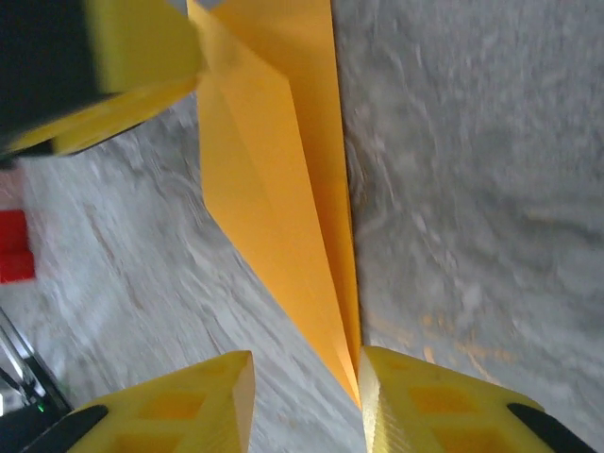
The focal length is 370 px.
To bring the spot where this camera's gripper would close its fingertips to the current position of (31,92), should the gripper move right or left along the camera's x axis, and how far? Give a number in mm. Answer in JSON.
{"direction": "left", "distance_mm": 67}

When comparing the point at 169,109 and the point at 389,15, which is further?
the point at 169,109

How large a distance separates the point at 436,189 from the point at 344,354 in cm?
7.7

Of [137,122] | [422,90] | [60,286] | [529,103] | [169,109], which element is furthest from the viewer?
[60,286]

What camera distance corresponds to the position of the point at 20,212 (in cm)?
43.0

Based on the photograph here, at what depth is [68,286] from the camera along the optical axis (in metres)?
0.361

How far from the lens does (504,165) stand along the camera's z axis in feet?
0.383

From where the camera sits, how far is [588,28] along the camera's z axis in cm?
10.2

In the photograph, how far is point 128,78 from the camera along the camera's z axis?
0.318ft

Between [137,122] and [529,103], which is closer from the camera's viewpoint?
[529,103]

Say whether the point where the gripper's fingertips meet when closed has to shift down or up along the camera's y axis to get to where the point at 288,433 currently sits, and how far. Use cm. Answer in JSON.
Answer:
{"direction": "down", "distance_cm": 7.0}

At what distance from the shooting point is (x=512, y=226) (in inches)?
4.59

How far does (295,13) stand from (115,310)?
0.260 m

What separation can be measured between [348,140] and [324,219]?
35mm

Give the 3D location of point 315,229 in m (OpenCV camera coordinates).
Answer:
(0.005, 0.001, 0.161)

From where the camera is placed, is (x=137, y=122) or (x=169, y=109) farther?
(x=169, y=109)

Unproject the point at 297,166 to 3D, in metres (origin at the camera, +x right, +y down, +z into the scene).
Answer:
(-0.002, -0.027, 0.166)

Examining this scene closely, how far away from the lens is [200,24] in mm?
190

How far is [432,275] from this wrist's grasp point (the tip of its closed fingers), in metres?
0.064

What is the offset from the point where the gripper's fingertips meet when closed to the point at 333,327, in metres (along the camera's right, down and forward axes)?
(0.012, 0.008, 0.066)

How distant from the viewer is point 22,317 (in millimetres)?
472

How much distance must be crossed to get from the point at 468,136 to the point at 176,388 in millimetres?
114

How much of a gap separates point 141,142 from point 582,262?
0.254m

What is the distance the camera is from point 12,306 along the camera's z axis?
1.632ft

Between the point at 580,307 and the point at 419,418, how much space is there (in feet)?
0.259

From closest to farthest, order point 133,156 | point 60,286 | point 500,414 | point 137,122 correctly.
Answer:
point 500,414, point 137,122, point 133,156, point 60,286

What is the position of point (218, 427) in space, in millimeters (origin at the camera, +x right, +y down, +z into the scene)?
(-14, 33, 61)
